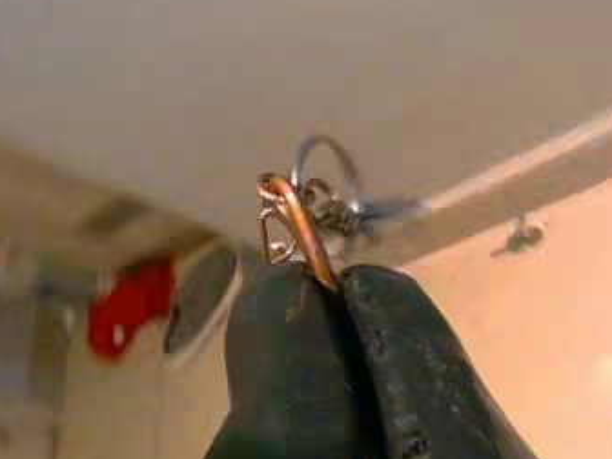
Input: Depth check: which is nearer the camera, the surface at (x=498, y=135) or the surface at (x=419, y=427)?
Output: The surface at (x=419, y=427).
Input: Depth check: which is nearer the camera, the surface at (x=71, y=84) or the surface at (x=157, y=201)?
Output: The surface at (x=71, y=84).
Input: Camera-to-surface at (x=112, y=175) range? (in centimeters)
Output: Roughly 84.6 centimetres.
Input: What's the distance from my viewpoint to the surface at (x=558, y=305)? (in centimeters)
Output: Roughly 82.2 centimetres.
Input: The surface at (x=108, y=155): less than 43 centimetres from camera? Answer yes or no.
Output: No.
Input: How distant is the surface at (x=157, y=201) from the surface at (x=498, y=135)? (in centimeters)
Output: Roughly 40.1 centimetres.
